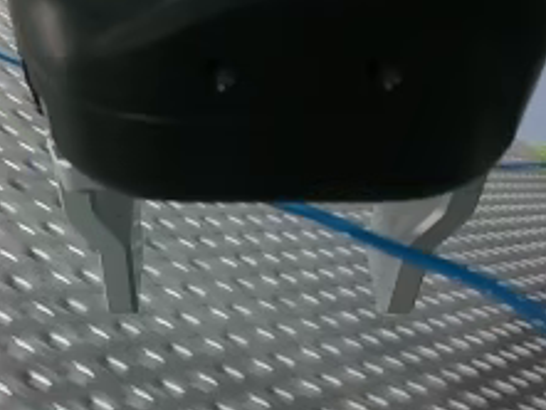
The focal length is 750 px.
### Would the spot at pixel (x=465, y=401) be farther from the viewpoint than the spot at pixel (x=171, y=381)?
yes

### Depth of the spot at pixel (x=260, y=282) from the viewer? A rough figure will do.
32 cm

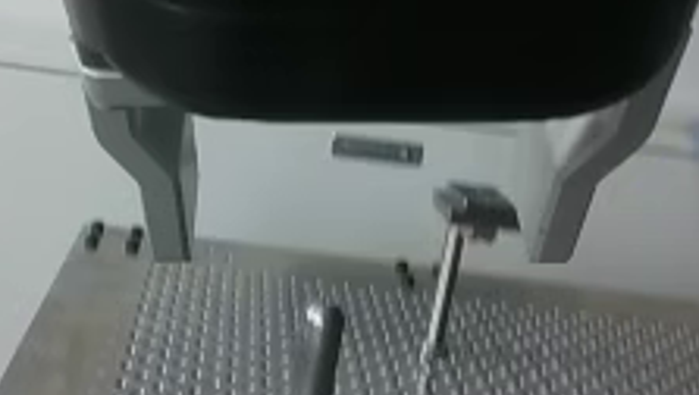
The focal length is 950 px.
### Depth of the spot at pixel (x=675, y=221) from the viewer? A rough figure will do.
126 cm

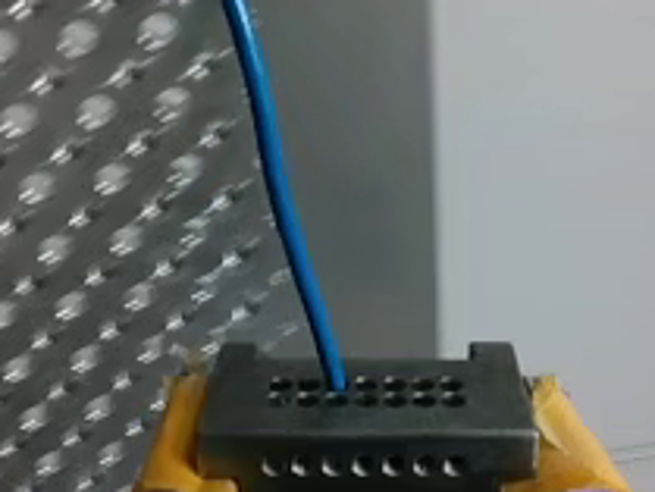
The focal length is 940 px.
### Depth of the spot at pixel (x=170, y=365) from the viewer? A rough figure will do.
30 cm

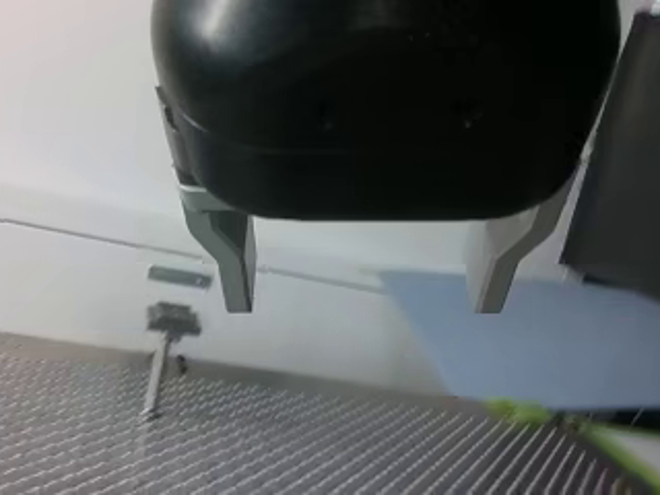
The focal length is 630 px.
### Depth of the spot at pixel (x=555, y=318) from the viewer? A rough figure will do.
120 cm

